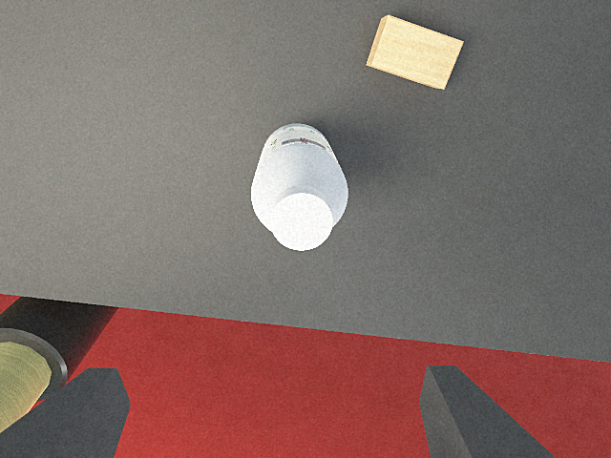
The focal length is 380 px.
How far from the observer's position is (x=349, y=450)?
2.107 ft

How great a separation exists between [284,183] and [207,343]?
710 mm

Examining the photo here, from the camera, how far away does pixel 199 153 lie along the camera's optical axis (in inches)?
11.76

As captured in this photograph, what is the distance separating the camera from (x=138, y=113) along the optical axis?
285 millimetres

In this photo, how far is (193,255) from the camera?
33.4 centimetres

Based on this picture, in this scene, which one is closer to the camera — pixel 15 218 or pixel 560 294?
pixel 15 218

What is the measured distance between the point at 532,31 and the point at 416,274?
0.686 feet

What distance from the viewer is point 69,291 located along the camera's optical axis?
1.130 feet

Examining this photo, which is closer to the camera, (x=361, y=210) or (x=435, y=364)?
(x=361, y=210)

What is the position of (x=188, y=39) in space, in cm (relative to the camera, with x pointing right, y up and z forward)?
(-8.2, 13.3, 26.7)

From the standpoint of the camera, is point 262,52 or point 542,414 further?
point 542,414

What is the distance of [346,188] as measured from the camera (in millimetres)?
217

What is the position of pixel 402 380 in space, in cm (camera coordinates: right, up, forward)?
(20.9, -32.6, 81.6)

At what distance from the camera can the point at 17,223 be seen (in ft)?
1.038

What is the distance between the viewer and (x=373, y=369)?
0.831 m

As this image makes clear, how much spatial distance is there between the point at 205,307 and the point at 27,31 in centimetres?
25.1

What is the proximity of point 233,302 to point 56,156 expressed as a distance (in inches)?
7.43
